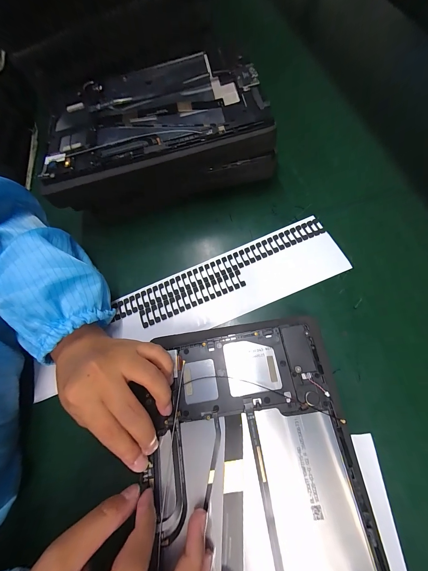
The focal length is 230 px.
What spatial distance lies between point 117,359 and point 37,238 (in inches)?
5.26

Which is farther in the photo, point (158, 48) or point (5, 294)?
point (158, 48)

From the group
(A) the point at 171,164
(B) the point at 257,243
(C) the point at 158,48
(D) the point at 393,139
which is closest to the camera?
(A) the point at 171,164

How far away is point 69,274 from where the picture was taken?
8.13 inches

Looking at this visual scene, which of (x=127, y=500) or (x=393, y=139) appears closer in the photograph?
(x=127, y=500)

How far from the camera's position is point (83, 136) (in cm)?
24.8

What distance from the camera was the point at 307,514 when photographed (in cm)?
15.6

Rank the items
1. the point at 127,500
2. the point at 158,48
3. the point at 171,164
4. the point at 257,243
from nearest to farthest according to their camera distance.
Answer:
the point at 127,500, the point at 171,164, the point at 257,243, the point at 158,48

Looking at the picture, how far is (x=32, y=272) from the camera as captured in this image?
19.5cm

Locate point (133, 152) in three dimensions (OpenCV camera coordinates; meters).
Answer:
(-0.080, -0.133, 0.227)

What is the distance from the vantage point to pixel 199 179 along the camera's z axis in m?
0.250

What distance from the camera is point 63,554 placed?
0.136 meters

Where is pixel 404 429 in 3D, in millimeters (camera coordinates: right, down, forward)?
(150, 114, 184)

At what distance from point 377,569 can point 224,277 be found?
0.226m

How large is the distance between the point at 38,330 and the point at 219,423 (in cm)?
16.7

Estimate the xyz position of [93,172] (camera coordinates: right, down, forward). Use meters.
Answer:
(-0.121, -0.113, 0.229)

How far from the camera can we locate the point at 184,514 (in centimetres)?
16.6

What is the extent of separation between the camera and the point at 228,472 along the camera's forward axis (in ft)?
0.556

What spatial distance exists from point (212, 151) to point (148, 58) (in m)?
0.200

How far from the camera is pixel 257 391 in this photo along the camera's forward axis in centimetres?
18.6

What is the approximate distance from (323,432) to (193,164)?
0.258 metres

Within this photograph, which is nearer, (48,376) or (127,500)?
(127,500)

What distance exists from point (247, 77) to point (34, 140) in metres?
0.386
